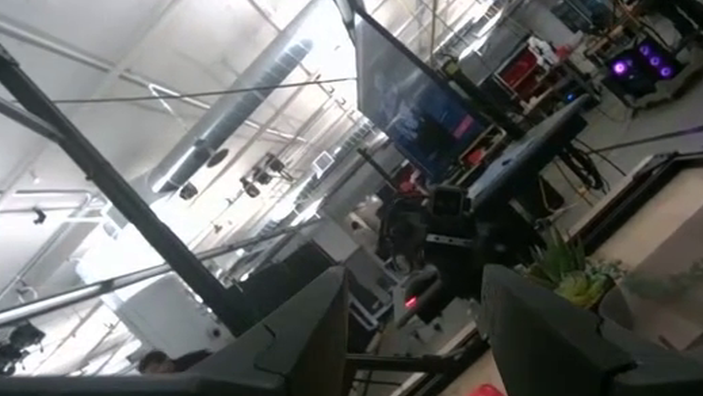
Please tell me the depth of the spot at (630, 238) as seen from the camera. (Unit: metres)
Somewhere near 0.64 meters.
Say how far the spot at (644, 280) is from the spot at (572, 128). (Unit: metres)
About 0.85 meters apart.
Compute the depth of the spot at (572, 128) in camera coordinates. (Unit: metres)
1.14 meters.
